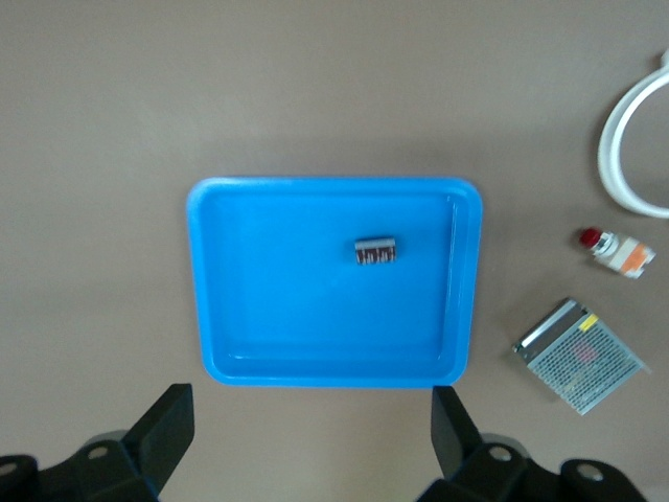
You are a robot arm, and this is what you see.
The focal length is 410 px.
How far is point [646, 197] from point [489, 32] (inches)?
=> 10.6
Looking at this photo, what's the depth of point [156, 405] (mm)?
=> 131
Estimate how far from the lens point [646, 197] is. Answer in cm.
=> 48.0
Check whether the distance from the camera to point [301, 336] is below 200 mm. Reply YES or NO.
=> NO
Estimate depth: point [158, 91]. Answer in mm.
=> 454
